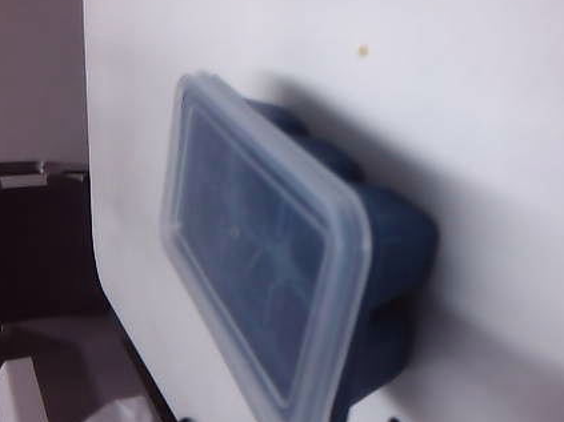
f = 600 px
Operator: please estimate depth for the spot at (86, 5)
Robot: ~20.6 in.
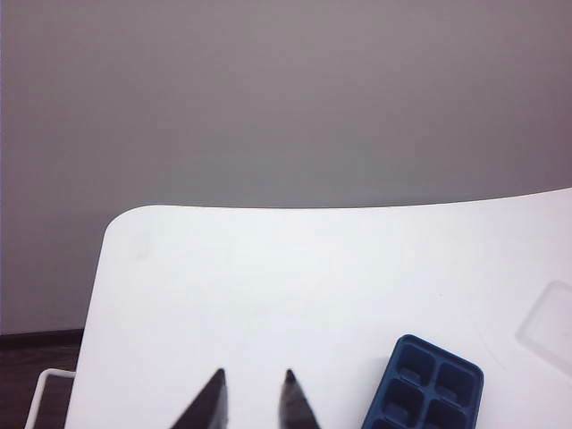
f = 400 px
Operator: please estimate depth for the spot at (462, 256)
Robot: ~17.3 in.
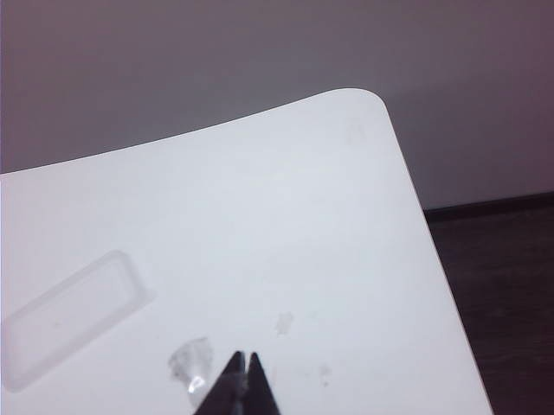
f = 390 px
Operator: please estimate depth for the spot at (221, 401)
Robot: ~3.1 in.
